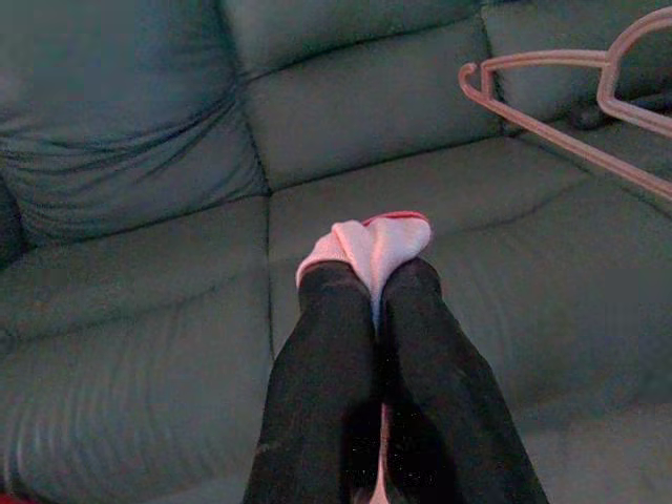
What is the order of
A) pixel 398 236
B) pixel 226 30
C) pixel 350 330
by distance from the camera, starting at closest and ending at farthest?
1. pixel 350 330
2. pixel 398 236
3. pixel 226 30

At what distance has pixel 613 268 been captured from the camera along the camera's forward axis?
0.459 metres

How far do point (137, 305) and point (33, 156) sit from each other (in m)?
0.402

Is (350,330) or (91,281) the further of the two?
(91,281)

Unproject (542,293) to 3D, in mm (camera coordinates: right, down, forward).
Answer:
(222, 47, 459)

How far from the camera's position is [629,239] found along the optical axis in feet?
1.582

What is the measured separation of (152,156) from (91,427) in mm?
495

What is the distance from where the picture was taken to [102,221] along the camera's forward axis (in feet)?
2.550

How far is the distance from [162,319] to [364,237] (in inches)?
19.77

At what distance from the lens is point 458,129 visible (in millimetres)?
817

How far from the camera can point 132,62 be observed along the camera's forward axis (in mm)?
728

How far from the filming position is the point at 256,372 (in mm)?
451

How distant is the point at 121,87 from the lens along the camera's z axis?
2.411 feet

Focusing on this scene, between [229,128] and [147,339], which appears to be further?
[229,128]

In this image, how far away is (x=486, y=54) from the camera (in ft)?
2.658

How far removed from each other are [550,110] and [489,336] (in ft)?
1.860

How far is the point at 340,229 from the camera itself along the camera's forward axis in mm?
100

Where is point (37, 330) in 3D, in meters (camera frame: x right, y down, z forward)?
(-0.412, 0.110, 0.578)

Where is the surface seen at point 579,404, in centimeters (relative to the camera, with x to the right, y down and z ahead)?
(27.2, 17.4, 47.4)

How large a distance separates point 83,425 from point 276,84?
2.126 feet

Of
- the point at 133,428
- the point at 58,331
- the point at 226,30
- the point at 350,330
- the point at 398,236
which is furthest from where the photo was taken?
the point at 226,30

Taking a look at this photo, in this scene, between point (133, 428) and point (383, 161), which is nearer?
point (133, 428)

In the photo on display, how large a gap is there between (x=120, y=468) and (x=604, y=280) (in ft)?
1.807
